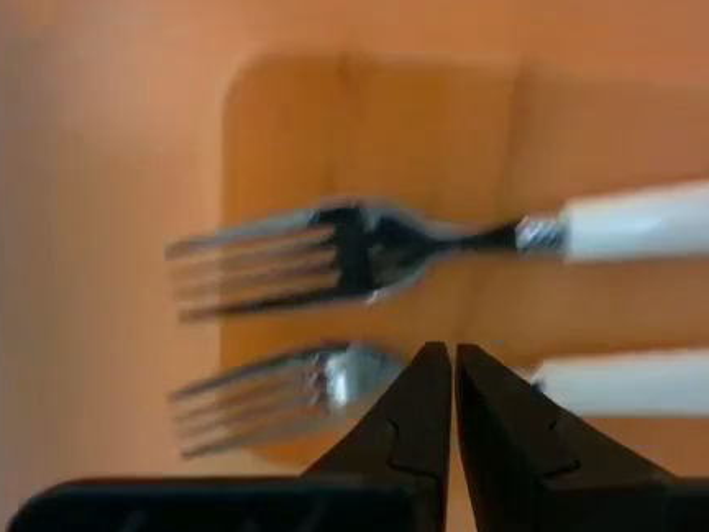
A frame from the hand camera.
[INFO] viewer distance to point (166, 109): 0.13 metres.
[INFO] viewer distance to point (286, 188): 0.13 metres.
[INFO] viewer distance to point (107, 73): 0.13 metres.
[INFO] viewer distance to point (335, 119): 0.12 metres.
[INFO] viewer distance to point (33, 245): 0.14 metres.
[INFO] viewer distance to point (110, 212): 0.14 metres.
